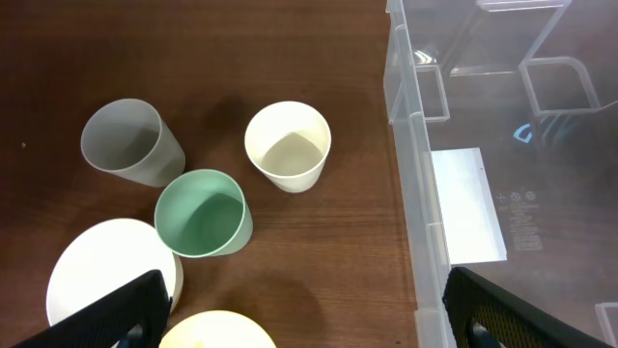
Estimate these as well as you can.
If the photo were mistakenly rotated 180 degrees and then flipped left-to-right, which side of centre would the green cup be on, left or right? Left.
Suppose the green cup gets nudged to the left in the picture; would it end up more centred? No.
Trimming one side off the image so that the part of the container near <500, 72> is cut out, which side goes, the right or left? Right.
